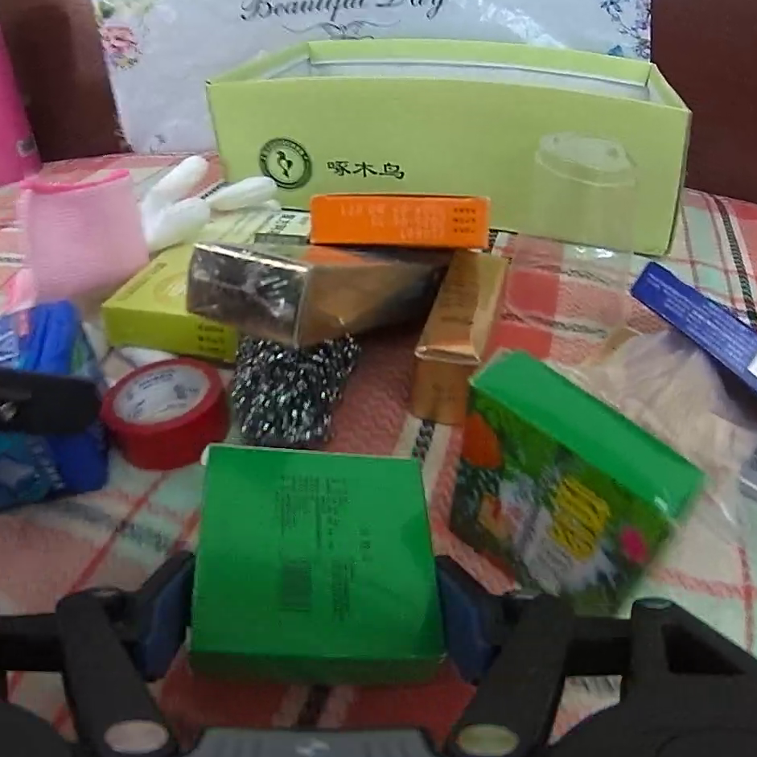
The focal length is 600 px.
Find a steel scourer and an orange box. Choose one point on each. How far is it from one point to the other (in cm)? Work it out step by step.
Steel scourer: at (294, 389), depth ~ 19.9 cm
Orange box: at (402, 220), depth ~ 20.9 cm
Gap in the image plane ~ 7.4 cm
Depth gap = 20.9 - 19.9 = 1.0 cm
Distance = sqrt(gap in the image plane**2 + depth gap**2) = sqrt(7.4**2 + 1.0**2) = 7.5 cm
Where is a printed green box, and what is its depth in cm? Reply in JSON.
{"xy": [574, 485], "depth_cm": 12.9}
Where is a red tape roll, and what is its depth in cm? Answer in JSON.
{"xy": [165, 413], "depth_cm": 21.6}
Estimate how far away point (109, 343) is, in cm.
26.5
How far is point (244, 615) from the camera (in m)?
0.119
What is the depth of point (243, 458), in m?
0.146
